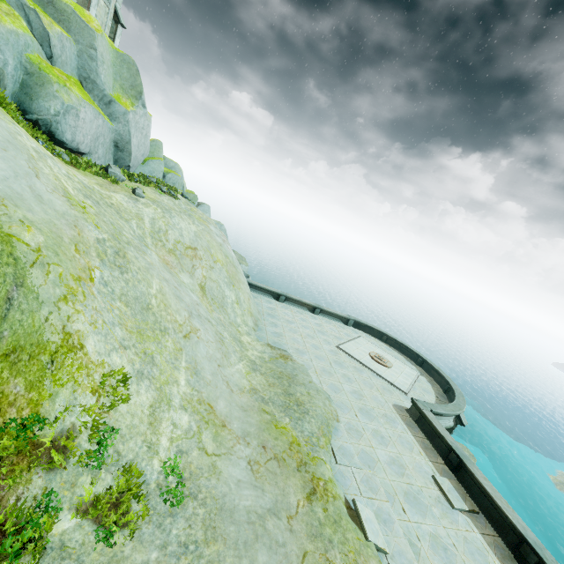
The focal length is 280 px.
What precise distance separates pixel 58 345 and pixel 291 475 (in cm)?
746

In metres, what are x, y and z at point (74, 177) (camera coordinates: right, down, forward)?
(-7.96, -4.00, 10.81)

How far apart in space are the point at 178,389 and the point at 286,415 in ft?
15.1

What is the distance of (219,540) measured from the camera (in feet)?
21.0

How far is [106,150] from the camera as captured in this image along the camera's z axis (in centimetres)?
1747

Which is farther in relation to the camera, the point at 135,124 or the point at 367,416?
the point at 135,124

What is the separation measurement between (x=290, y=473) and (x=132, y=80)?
903 inches

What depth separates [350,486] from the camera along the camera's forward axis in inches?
391

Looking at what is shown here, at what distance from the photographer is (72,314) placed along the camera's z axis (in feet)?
22.2

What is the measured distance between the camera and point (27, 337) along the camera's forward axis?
19.4 ft

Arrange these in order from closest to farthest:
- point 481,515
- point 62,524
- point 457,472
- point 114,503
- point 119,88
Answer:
point 62,524 → point 114,503 → point 481,515 → point 457,472 → point 119,88

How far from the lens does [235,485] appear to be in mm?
7773

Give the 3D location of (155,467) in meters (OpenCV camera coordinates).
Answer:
(-3.18, 4.66, 7.09)

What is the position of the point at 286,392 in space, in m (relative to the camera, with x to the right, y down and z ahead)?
(0.22, 5.00, 12.74)

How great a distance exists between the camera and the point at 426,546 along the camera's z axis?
909cm

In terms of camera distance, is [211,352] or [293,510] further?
[211,352]

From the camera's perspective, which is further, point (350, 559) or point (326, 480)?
point (326, 480)

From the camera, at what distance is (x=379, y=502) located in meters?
9.80

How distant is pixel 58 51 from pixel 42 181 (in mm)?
11273

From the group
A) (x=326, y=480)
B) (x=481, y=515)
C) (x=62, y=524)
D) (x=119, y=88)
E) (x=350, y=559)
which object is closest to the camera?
(x=62, y=524)

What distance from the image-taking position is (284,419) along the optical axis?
11008 mm

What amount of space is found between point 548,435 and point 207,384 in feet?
321

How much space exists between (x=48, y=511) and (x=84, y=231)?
6831 mm
